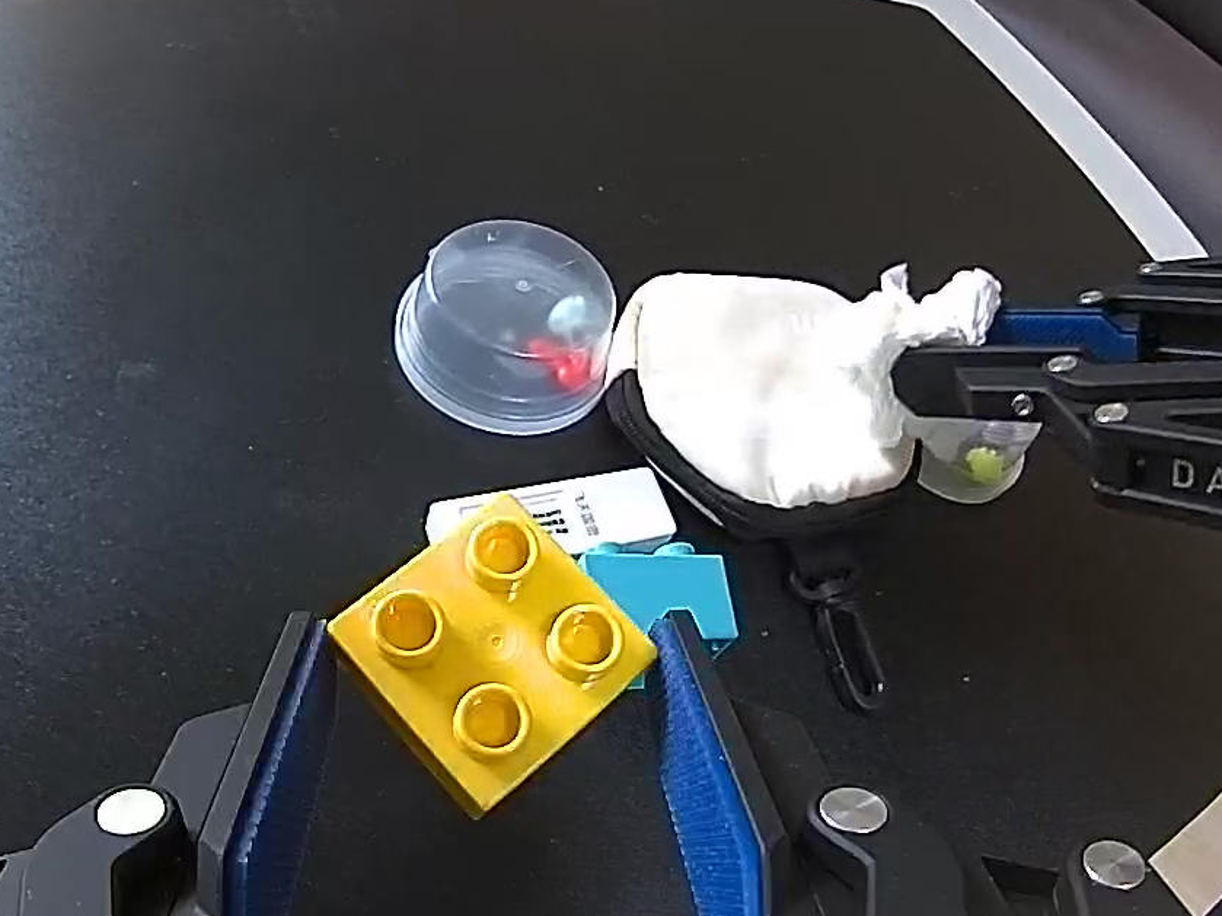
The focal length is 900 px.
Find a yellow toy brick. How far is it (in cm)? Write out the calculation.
Location: (493, 653)
Edges: (397, 727), (580, 567)
Span in pixels = √((580 − 397)² + (727 − 567)²) = 243 px
Actual span ≈ 3.1 cm
Depth = focal length × actual span ÷ span in pixels = 900 × 3.1 ÷ 243 = 11.5 cm
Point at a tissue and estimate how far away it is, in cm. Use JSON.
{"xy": [941, 303], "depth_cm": 21.2}
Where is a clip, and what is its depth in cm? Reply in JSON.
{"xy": [832, 587], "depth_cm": 20.9}
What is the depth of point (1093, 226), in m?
0.365
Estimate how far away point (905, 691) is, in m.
0.203
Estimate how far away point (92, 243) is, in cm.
24.1
